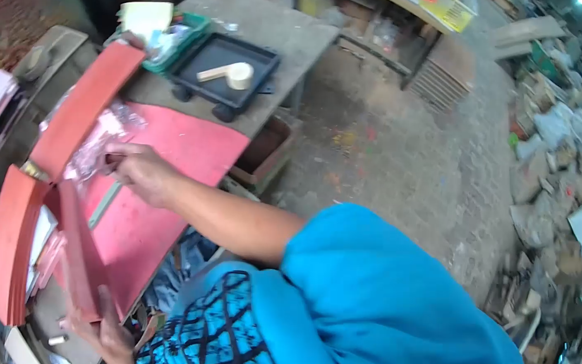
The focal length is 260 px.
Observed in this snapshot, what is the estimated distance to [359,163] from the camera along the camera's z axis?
4.524 ft

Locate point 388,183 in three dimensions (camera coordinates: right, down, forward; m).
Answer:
(0.553, 0.002, 1.357)

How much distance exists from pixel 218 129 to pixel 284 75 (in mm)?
250

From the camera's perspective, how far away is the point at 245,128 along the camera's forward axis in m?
0.607

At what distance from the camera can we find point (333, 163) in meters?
1.352

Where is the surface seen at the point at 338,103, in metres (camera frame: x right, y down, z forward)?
(0.297, -0.474, 1.474)

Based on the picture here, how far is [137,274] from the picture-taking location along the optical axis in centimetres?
47.4

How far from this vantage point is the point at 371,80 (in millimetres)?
1538

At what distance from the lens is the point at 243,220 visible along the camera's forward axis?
0.269 metres

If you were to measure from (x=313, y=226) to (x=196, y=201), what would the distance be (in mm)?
133

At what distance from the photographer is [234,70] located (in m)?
0.583

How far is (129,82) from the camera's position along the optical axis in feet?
2.218

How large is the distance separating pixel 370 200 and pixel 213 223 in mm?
1182

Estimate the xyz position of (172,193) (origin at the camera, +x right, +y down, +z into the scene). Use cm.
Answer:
(-13.5, 1.2, 27.1)

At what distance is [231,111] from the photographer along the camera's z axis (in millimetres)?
596
